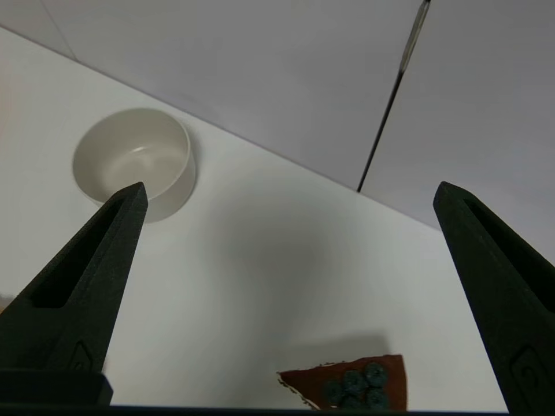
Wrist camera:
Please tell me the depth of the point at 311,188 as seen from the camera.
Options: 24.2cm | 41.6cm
41.6cm
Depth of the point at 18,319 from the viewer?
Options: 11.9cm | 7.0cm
7.0cm
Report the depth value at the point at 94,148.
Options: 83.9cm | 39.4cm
39.4cm
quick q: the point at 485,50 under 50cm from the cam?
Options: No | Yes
Yes
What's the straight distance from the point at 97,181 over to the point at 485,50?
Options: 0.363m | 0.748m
0.363m
